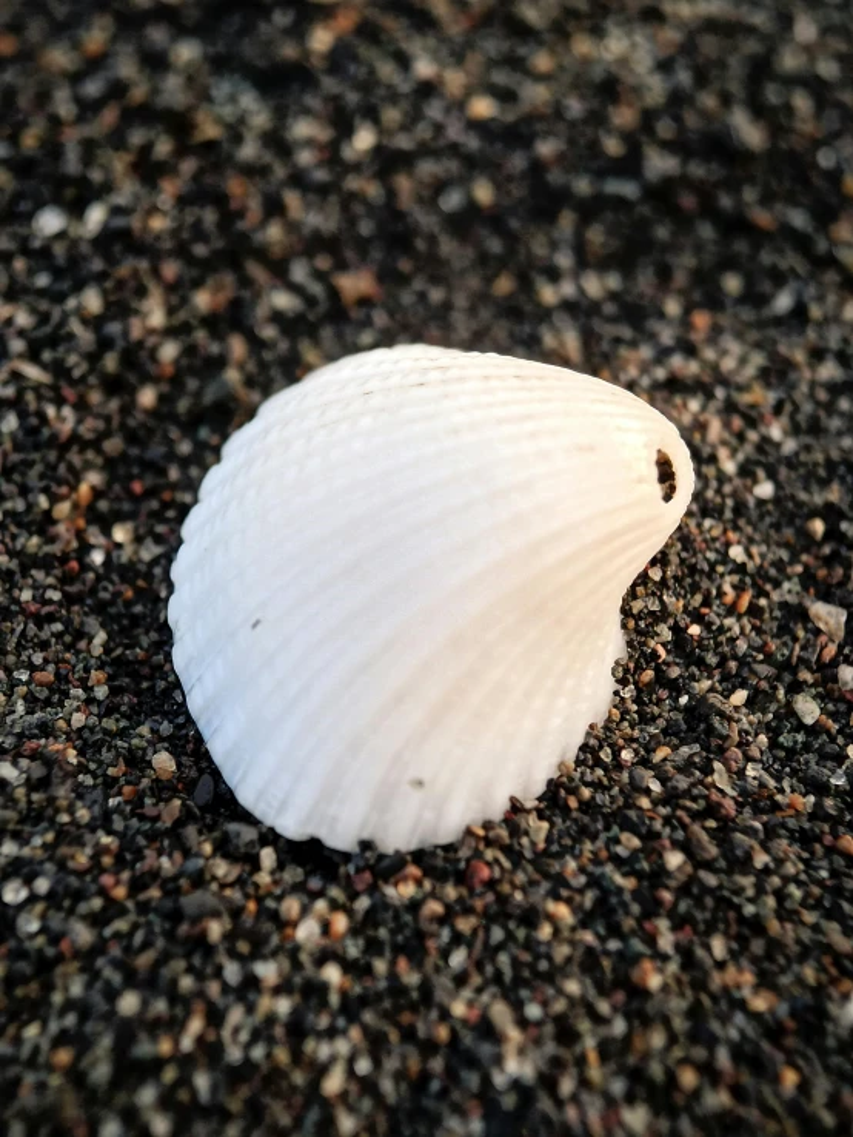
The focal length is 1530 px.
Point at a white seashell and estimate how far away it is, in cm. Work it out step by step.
Position in the image: (414, 586)
Edge pixels: (234, 789), (604, 382)
Size in the image = sqrt((604 - 234)**2 + (789 - 382)**2) = 550 px
True size ~ 2.6 cm
Depth = focal length * true size / size in the image = 1530 * 2.6 / 550 = 7.2 cm
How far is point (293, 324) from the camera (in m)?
0.09
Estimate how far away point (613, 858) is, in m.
0.07
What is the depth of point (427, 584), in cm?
7.1
